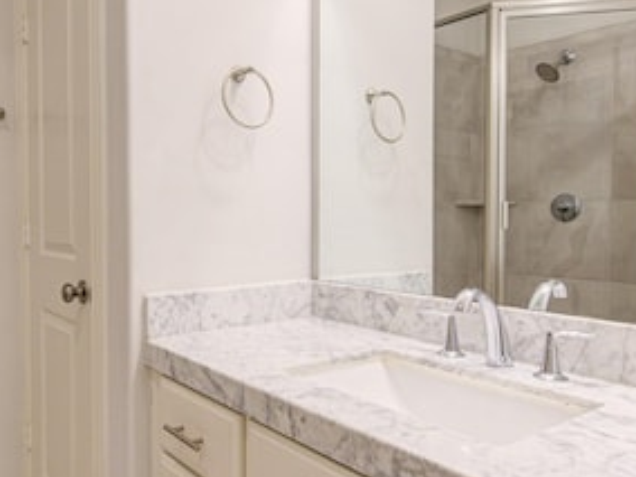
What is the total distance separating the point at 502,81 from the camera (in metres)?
1.33

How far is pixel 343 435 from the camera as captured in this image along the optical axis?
82cm

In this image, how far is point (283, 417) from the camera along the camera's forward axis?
3.00 feet

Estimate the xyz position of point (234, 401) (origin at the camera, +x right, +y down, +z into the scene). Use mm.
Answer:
(-157, 287, 1010)

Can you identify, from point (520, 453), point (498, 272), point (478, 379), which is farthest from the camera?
point (498, 272)

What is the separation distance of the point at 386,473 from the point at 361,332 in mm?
694

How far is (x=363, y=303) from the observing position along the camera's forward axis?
1510 millimetres

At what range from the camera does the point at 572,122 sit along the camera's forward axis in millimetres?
1241

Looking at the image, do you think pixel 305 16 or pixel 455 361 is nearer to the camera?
pixel 455 361

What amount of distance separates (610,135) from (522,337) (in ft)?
1.35

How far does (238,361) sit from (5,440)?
1359 mm

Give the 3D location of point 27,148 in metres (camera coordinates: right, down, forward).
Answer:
(-1.02, -0.31, 1.82)

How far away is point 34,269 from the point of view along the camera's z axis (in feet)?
5.96

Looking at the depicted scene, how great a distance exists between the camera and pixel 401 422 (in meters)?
0.84

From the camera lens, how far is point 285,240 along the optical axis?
1572mm

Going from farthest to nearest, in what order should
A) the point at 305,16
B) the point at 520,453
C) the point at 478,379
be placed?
the point at 305,16
the point at 478,379
the point at 520,453

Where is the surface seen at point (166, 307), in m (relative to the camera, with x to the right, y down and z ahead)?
(-0.36, 0.16, 1.29)

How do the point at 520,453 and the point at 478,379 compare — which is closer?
the point at 520,453

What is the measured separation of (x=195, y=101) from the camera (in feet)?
4.43

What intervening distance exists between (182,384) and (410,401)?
46 centimetres

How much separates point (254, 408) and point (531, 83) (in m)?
0.86

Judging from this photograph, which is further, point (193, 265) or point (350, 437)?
point (193, 265)

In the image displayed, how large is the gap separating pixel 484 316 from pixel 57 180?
121 centimetres
